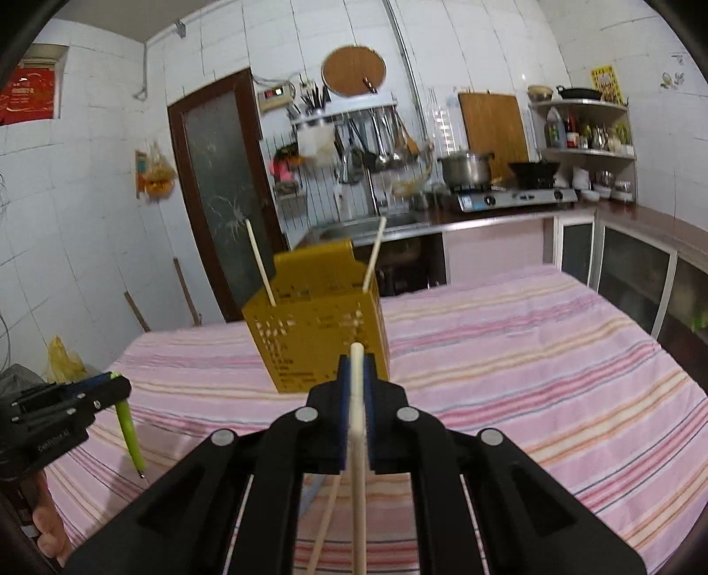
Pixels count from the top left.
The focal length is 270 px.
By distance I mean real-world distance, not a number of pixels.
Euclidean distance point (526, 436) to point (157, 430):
46 cm.
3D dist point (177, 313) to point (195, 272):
33 cm.
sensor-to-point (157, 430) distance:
28 cm.
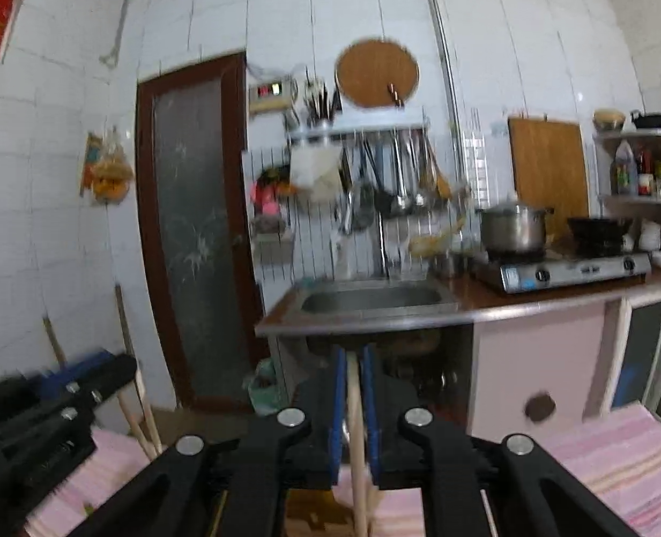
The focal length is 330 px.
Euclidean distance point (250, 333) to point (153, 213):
80 cm.
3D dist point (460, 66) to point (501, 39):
32 cm.
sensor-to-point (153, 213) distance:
152 cm.
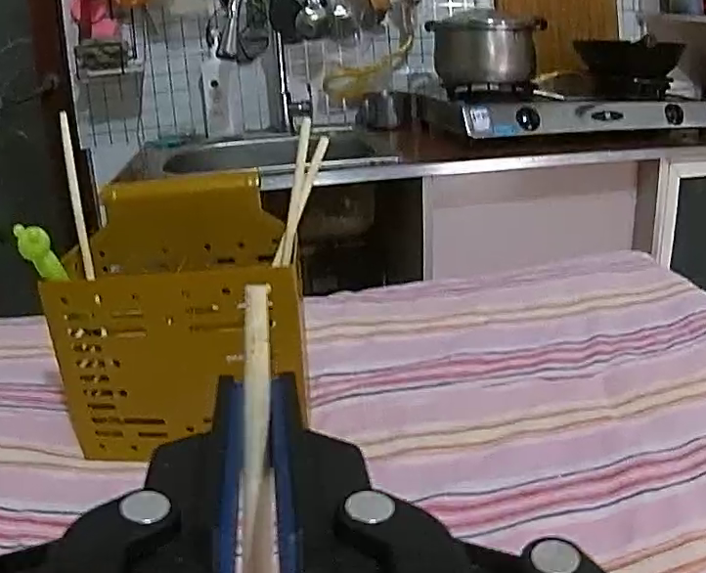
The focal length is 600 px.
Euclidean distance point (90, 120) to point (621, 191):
140 cm.
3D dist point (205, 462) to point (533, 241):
128 cm.
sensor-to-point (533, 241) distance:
129 cm.
